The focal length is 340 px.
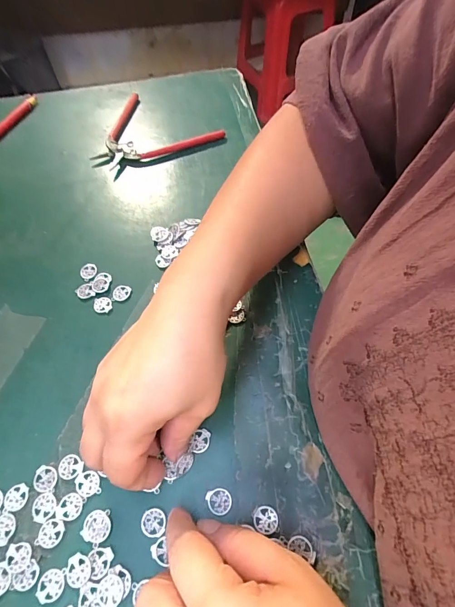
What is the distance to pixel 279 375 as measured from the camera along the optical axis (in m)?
0.26

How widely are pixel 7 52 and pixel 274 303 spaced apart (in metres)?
1.81

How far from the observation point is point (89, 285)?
0.30 meters

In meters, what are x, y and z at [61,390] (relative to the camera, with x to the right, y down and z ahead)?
(-0.124, 0.065, 0.257)

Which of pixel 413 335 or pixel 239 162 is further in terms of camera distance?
pixel 239 162

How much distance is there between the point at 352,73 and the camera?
0.23m

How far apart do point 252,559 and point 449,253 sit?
0.558ft

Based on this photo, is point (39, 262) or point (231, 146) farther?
point (231, 146)

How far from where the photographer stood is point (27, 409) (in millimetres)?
251

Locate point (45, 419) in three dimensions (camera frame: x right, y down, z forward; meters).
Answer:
(-0.131, 0.083, 0.247)

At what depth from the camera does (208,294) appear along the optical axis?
0.19 m

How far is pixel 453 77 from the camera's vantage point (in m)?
0.17

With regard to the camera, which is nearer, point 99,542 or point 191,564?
point 191,564

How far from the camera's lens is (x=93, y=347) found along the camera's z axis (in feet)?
0.90

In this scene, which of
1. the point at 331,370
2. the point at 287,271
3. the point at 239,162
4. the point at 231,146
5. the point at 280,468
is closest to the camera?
the point at 331,370

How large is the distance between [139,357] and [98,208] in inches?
9.11

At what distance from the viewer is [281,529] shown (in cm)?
20.7

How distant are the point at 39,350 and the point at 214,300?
170mm

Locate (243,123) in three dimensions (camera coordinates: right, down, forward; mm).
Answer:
(20, -219, 419)

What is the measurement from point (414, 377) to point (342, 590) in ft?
0.43

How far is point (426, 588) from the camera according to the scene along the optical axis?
0.474 ft

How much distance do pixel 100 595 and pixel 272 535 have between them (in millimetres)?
103

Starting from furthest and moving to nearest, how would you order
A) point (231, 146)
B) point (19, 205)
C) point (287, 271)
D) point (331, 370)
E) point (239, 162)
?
point (231, 146) → point (19, 205) → point (287, 271) → point (239, 162) → point (331, 370)
